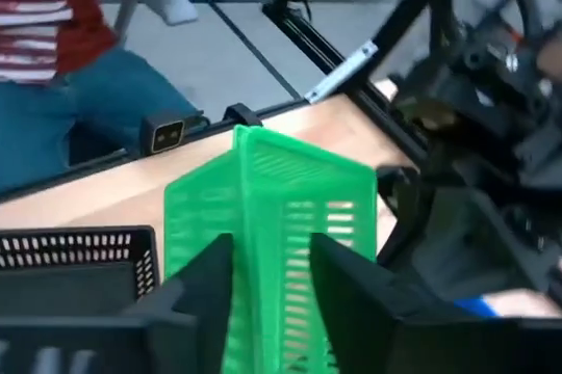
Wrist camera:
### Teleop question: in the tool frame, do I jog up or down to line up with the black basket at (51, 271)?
down

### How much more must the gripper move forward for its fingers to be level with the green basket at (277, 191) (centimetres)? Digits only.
7.8

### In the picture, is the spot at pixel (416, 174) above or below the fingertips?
Above

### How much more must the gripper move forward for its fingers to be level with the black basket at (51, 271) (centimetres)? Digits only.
16.6

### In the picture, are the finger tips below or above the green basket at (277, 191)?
Below

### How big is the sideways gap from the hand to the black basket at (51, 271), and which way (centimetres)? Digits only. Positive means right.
-17.9

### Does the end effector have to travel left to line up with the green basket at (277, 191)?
No

